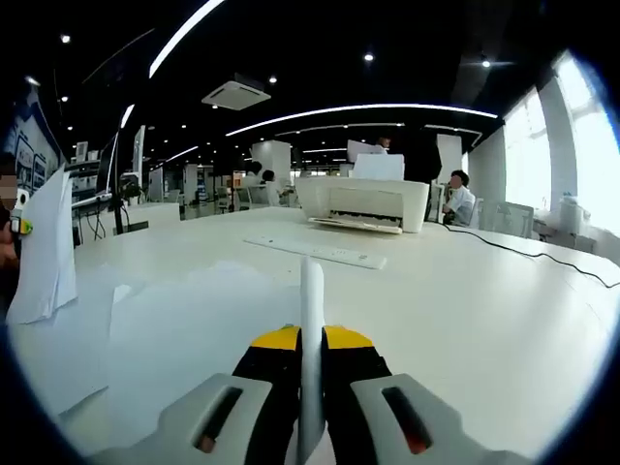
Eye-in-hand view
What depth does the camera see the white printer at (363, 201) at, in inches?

Around 23.9 inches

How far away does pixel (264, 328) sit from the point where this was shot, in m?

Around 0.160 meters

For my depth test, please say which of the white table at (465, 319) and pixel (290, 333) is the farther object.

The white table at (465, 319)

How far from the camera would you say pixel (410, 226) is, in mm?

Around 546 millimeters

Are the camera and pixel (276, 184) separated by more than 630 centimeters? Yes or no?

No

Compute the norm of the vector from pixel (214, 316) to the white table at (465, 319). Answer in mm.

Around 250 millimeters

